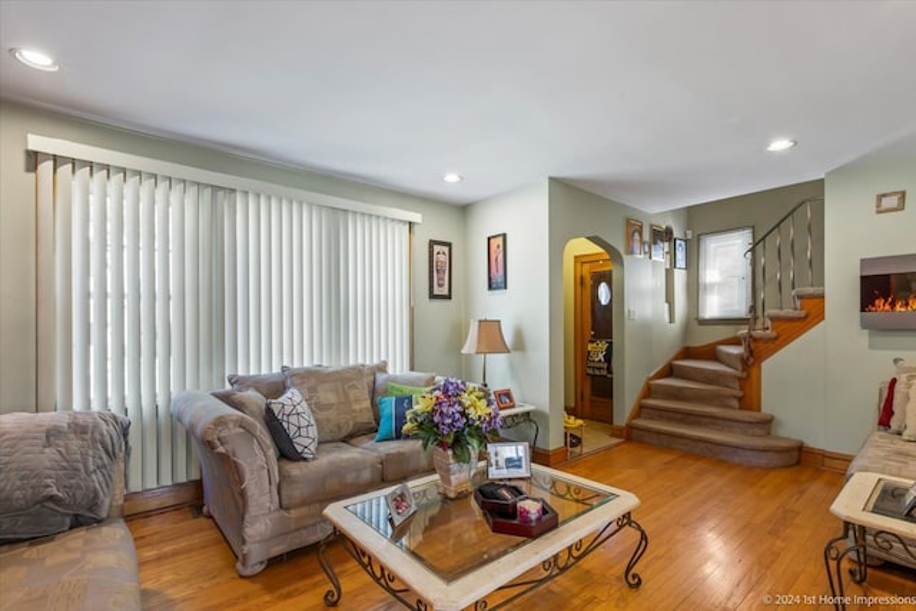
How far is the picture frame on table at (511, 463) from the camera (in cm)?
209.6
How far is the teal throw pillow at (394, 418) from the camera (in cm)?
291.8
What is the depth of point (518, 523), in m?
1.607
